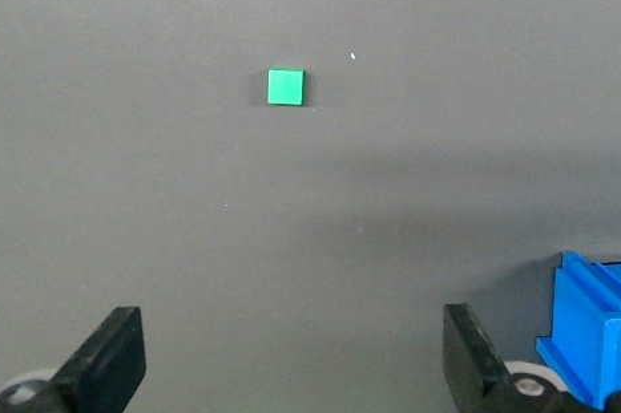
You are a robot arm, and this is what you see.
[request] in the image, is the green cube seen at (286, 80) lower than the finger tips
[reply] No.
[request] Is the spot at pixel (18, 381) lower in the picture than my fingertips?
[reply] Yes.
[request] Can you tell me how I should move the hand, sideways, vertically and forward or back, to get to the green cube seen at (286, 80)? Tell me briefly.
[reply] About 34 mm to the left, 97 mm up and 397 mm forward.
